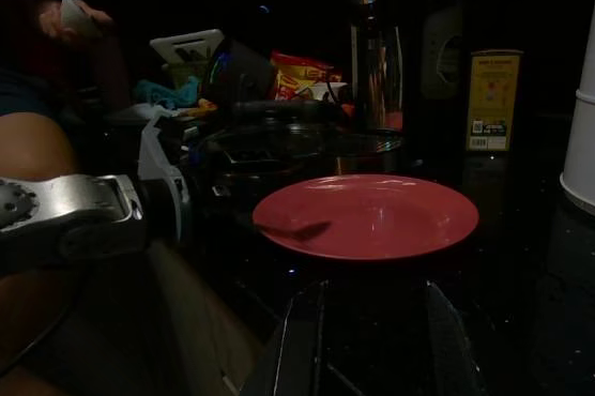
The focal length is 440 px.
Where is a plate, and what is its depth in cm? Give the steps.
Location: (363, 216)
Edges: (252, 218), (478, 218)
Apparent span = 478 - 252 = 226 px
Actual span: about 21.0 cm
Distance from the camera = focal length * actual span / apparent span = 440 * 21.0 / 226 = 40.9 cm
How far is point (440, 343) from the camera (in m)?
0.095
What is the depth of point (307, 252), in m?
0.347
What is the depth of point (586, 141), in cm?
43.3
